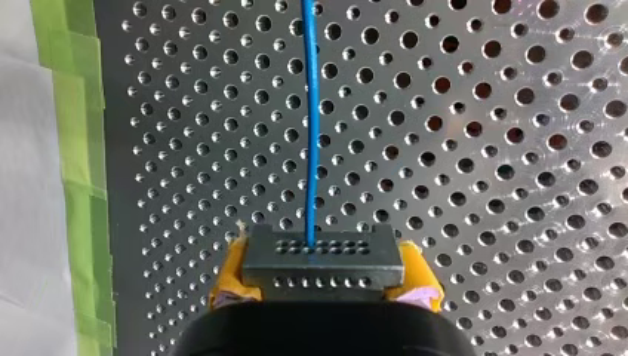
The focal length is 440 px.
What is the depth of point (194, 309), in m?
0.349
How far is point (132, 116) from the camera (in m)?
0.298
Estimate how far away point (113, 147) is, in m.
0.313
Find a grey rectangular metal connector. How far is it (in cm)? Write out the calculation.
Pixel: (342, 270)
Endpoints: (245, 262), (402, 262)
Size in the image = 402 - 245 = 157 px
True size ~ 4.1 cm
Depth = focal length * true size / size in the image = 440 * 4.1 / 157 = 11.5 cm
